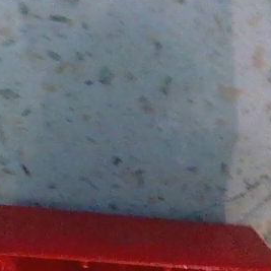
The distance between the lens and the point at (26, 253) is 0.074 meters.
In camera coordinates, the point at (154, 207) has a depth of 0.096 meters.
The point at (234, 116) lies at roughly 0.093 meters from the camera.
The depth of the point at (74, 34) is 0.084 meters.
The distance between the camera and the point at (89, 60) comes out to 0.086 meters.
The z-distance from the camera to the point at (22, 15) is 0.082 meters.
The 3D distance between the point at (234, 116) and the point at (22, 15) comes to 0.051 meters.
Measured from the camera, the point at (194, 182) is 0.095 meters away.
